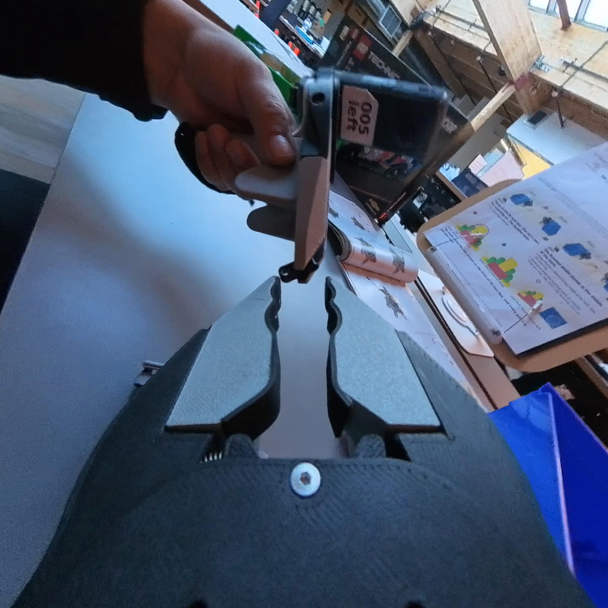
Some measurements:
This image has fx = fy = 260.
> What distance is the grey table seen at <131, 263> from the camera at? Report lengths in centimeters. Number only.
20.4
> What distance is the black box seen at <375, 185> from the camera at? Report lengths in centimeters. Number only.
66.5
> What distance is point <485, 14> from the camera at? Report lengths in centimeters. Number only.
452.7
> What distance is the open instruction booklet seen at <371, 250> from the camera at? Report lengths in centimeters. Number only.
42.3
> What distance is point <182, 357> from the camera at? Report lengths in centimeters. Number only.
8.2
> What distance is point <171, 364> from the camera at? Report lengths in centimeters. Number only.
7.9
